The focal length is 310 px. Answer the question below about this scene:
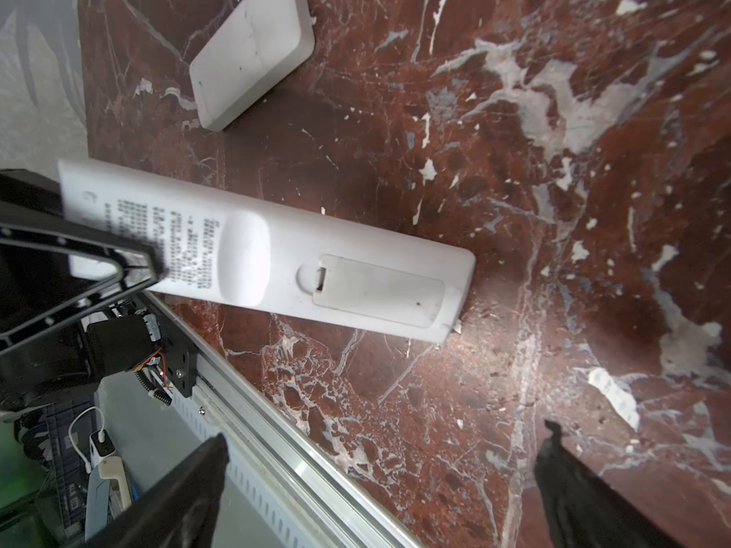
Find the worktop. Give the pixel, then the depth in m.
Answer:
(615, 238), 0.124 m

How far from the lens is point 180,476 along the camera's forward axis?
0.253 feet

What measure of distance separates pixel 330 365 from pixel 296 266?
12.2 centimetres

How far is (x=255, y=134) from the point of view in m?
0.255

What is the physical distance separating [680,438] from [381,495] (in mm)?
179

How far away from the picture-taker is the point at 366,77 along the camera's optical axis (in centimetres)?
18.6

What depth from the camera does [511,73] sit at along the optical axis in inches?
5.50

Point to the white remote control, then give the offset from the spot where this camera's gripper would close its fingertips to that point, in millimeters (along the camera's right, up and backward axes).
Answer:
(258, 247), offset (-49, 62, -43)

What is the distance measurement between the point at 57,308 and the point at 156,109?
30.5cm

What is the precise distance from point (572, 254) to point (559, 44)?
8.3 centimetres

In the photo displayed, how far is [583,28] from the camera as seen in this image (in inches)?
4.82

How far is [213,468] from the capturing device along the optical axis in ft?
0.286

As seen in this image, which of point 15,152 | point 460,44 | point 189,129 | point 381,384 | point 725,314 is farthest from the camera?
point 15,152

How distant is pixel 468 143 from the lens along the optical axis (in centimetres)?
15.5

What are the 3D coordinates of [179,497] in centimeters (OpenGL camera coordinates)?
(-4.3, -4.9, -7.3)

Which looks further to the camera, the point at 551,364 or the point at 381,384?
the point at 381,384

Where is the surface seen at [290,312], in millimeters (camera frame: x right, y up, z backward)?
(-35, -17, -149)

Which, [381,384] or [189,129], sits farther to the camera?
[189,129]

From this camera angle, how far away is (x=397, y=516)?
21.7cm
